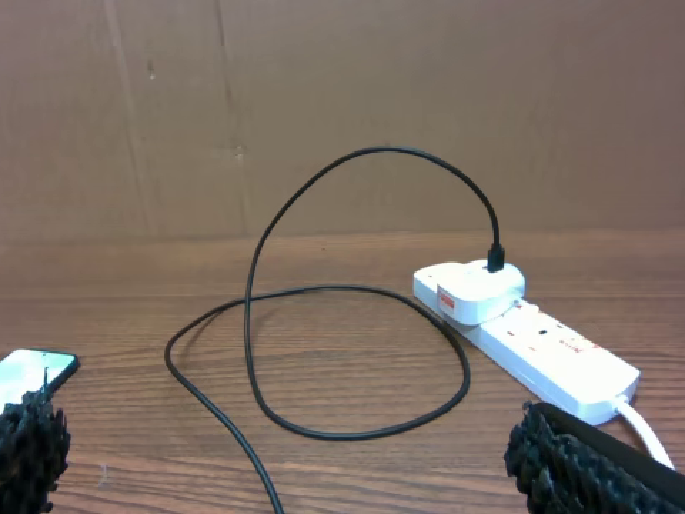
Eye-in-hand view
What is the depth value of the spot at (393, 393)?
I'd estimate 361 millimeters.

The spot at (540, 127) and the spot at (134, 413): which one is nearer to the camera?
That's the spot at (134, 413).

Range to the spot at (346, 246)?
602 millimeters or so.

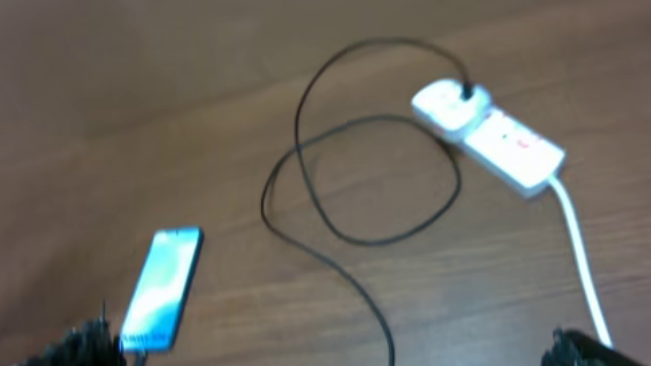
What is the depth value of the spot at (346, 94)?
I'd estimate 670 millimeters.

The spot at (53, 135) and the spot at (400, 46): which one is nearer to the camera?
That's the spot at (400, 46).

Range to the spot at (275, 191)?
595 millimeters or so.

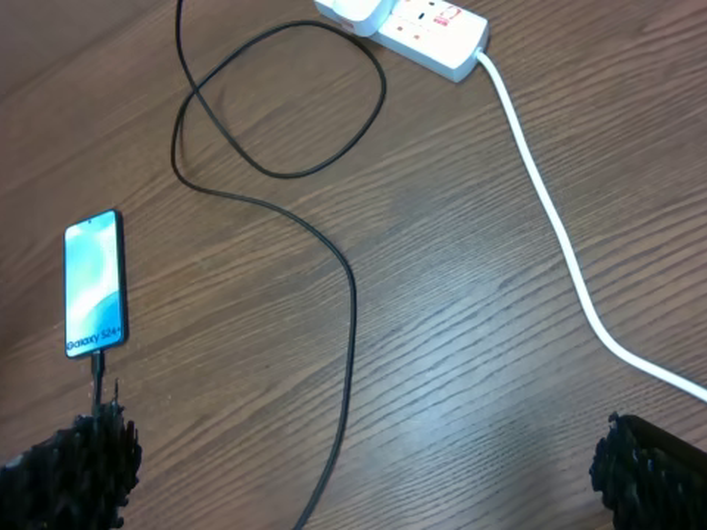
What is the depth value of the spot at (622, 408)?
I'd estimate 353 millimeters.

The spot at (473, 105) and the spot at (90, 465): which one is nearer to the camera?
That's the spot at (90, 465).

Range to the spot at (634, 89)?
414 millimeters or so.

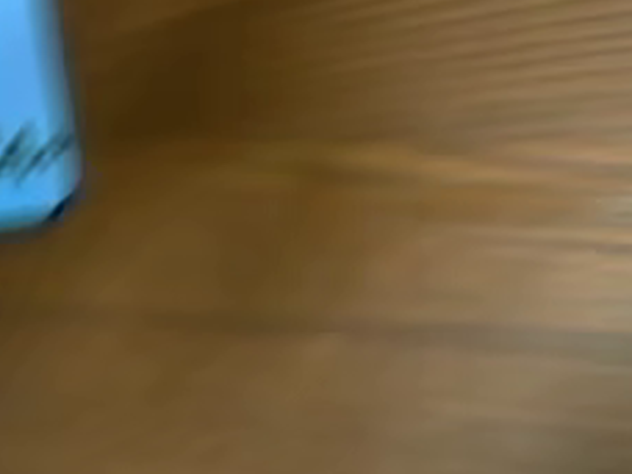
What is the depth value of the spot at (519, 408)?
I'd estimate 347 millimeters.

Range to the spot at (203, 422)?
405 millimeters or so.

